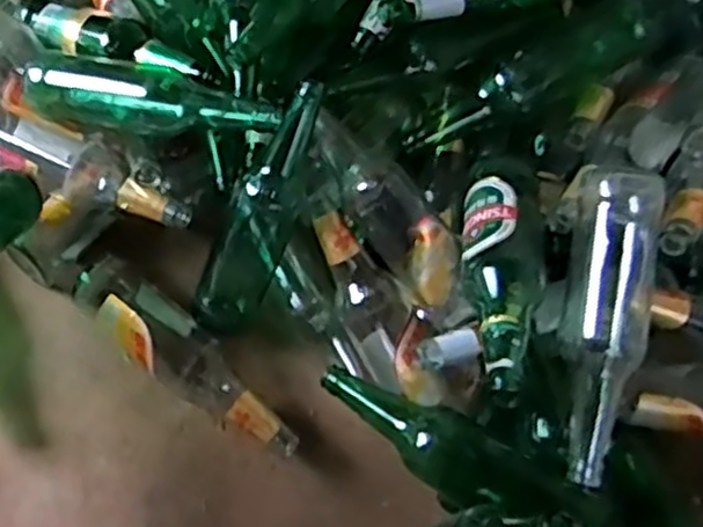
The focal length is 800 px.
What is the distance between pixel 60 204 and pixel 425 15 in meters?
0.409

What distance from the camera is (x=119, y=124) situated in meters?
0.776

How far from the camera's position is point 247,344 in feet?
2.769

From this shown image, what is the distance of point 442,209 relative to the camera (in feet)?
2.832

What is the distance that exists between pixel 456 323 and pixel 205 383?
0.807ft

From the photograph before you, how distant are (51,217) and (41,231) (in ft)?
0.075

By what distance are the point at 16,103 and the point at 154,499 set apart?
42.4cm

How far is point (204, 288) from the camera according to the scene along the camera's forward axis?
80.9 cm

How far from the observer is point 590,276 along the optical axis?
0.746 m

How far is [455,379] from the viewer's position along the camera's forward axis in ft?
2.840

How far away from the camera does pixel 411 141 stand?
0.844 metres

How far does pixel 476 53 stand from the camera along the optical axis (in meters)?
0.848

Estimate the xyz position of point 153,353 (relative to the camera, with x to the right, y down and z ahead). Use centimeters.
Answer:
(-19.5, 8.7, 76.2)

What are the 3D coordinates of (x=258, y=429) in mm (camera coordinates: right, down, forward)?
(-92, 155, 764)

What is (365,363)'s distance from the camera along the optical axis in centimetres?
83.0

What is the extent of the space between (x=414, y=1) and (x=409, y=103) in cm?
13.5

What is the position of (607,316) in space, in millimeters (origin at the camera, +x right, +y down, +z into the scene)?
(219, 44, 764)

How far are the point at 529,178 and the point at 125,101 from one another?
41.8 centimetres
